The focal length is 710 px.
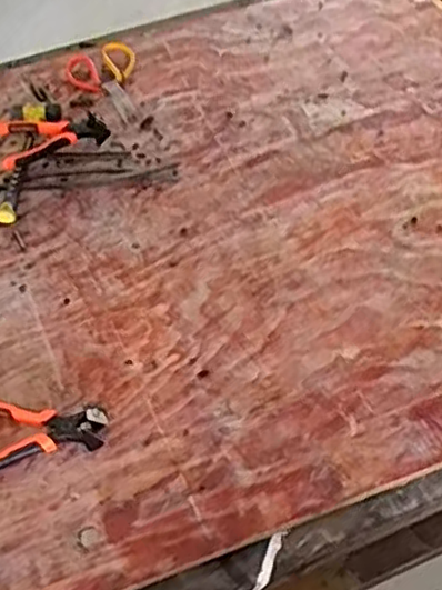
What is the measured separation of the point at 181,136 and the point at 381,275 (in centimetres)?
38.7

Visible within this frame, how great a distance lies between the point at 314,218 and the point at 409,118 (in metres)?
0.26

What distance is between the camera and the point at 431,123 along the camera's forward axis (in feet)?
3.56

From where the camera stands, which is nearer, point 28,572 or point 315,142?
point 28,572

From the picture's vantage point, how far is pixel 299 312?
33.99 inches

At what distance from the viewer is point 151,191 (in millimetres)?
1008

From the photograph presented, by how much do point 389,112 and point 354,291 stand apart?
0.37m

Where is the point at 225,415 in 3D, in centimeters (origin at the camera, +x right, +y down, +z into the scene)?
(0.5, 13.0, 77.2)

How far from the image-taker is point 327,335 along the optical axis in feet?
2.77

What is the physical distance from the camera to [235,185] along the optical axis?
1.02 meters

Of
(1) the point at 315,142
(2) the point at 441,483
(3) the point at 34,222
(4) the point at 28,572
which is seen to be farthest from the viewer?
(1) the point at 315,142

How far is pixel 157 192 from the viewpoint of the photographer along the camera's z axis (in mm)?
1009

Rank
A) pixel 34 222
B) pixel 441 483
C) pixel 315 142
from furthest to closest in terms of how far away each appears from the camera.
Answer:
1. pixel 315 142
2. pixel 34 222
3. pixel 441 483

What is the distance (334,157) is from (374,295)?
0.848 feet

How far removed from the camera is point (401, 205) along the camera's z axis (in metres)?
0.98

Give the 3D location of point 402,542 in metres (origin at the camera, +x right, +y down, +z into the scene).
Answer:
(0.212, 0.291, 0.855)

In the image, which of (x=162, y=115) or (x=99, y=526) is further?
(x=162, y=115)

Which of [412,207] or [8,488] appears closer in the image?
[8,488]

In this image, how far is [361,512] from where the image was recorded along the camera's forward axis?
0.72 meters

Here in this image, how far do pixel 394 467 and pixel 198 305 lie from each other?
29.6cm

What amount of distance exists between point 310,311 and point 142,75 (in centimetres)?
55.4

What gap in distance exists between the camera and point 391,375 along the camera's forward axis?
80.5 centimetres

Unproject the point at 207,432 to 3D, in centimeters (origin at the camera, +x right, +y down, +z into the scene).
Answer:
(-1.5, 14.6, 75.8)
